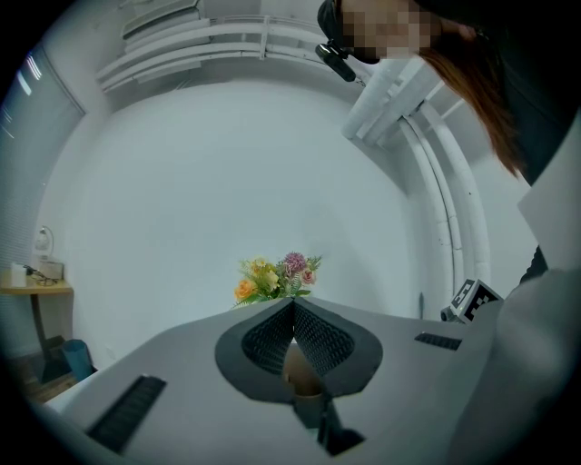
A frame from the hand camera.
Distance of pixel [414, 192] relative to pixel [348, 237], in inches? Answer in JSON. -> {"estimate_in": 28.6}
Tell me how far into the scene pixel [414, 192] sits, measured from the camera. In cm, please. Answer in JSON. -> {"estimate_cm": 81.1}
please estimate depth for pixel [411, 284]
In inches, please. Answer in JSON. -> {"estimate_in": 28.0}
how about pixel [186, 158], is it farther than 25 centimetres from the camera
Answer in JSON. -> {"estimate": true}
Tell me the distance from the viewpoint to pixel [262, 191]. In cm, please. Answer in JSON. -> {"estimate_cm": 65.2}
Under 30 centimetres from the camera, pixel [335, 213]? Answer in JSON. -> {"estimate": false}
